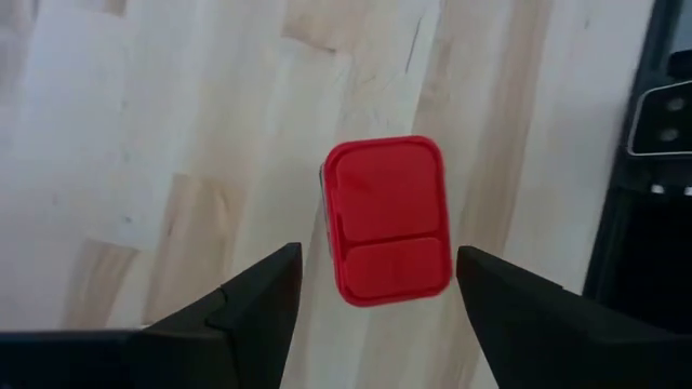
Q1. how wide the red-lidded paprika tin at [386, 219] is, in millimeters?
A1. The width of the red-lidded paprika tin at [386, 219] is 47 millimeters.

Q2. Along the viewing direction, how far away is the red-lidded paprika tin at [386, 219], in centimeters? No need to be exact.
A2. The estimated depth of the red-lidded paprika tin at [386, 219] from the camera is 14 centimeters.

